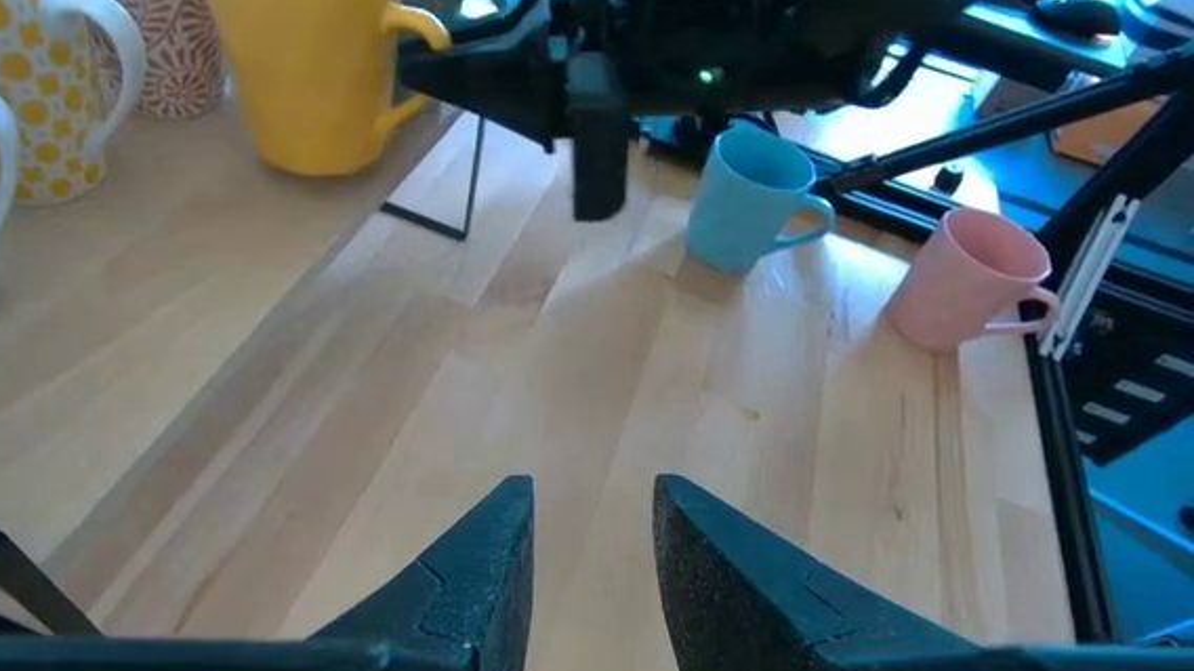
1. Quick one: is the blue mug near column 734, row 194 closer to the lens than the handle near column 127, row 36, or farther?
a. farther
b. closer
a.
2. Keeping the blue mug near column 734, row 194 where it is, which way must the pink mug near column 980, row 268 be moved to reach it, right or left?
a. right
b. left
b.
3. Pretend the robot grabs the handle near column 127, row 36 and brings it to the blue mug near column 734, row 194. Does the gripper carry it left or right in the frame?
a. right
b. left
a.
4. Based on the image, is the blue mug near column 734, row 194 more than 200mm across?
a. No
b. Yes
a.
